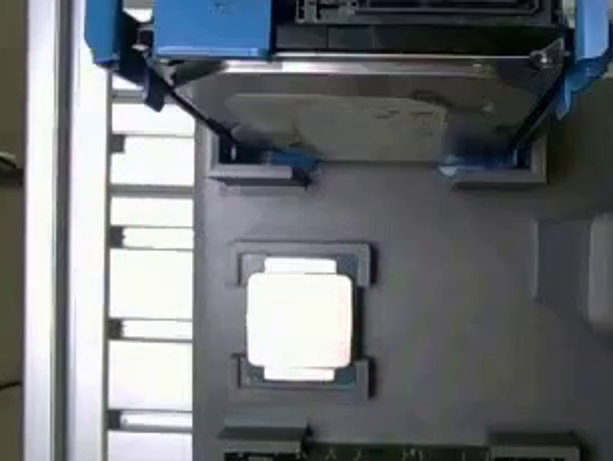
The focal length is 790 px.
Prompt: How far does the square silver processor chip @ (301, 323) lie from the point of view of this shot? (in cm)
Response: I'd say 31.6 cm.

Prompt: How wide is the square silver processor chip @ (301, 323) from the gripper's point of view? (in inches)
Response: About 1.7 in across.

